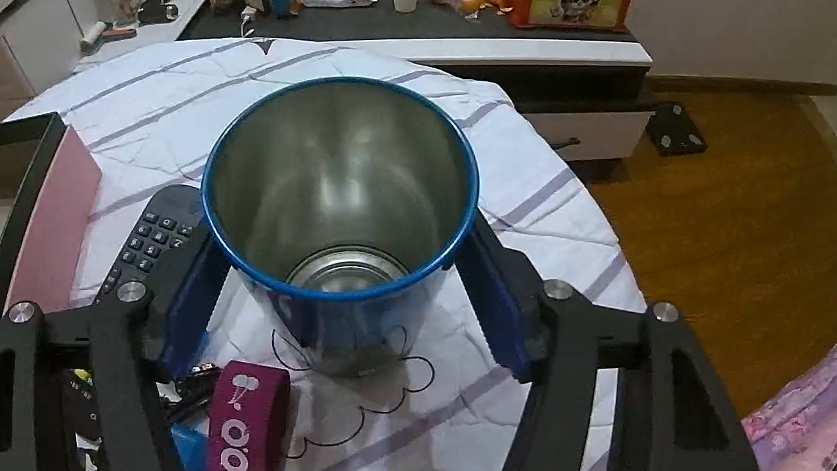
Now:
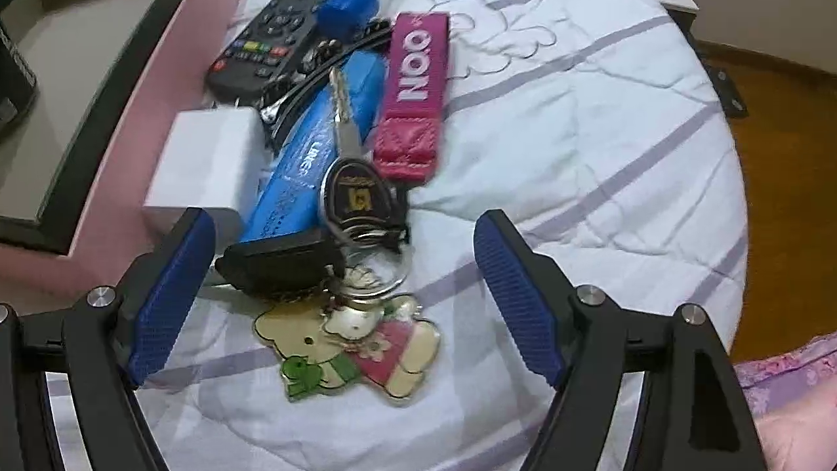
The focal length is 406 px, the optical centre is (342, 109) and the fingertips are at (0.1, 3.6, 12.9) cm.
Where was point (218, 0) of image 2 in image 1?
[54, 259]
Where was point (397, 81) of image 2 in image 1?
out of view
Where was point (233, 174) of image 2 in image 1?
out of view
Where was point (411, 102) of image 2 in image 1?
out of view
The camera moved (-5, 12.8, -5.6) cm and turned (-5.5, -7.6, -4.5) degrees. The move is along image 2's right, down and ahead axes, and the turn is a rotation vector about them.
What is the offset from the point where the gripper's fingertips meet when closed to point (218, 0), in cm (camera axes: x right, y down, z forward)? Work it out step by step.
In image 1: (54, 259)
Lens distortion: too large to triangulate
Estimated depth ≈ 22.9 cm
Right of the camera ≈ -7.4 cm
Down from the camera ≈ -6.6 cm
From the fingertips = (right, down, depth) - fingertips = (-7.4, -6.6, 22.9) - (0.1, 3.6, 12.9) = (-7.5, -10.2, 10.0) cm
Would the fingertips close on that exact spot? no
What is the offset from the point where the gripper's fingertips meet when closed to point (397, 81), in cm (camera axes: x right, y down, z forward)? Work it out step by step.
In image 1: out of view, so can't triangulate
Estimated depth ≈ 16.9 cm
Right of the camera = (x - centre x) · depth / focal length = (397 - 342) · 16.9 / 406 = 2.3 cm
Down from the camera = (y - centre y) · depth / focal length = (81 - 109) · 16.9 / 406 = -1.2 cm
From the fingertips = (right, down, depth) - fingertips = (2.3, -1.2, 16.9) - (0.1, 3.6, 12.9) = (2.2, -4.8, 4.0) cm
Would the fingertips close on that exact spot? no
